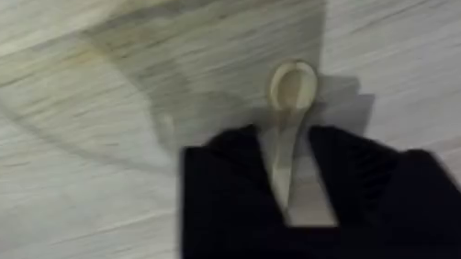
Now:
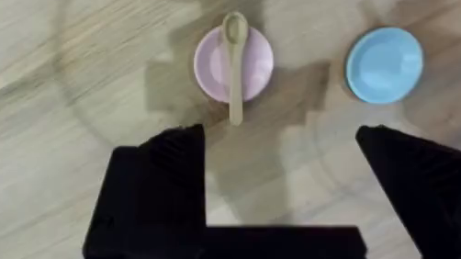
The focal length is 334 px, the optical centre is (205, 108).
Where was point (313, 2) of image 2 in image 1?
out of view
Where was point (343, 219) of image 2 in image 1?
out of view
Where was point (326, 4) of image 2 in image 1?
out of view
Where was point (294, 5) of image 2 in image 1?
out of view
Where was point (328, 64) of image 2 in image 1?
out of view
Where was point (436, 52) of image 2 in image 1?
out of view
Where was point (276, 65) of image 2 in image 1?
out of view
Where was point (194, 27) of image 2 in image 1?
out of view
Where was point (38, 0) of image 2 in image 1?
out of view
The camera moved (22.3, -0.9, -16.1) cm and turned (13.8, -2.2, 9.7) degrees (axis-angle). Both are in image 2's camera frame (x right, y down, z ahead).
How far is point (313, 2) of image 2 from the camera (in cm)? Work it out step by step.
Match in image 1: out of view, so can't triangulate
Depth by eye ~ 33.1 cm
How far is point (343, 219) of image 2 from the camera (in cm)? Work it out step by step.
Match in image 1: out of view, so can't triangulate
Depth by eye ~ 39.9 cm
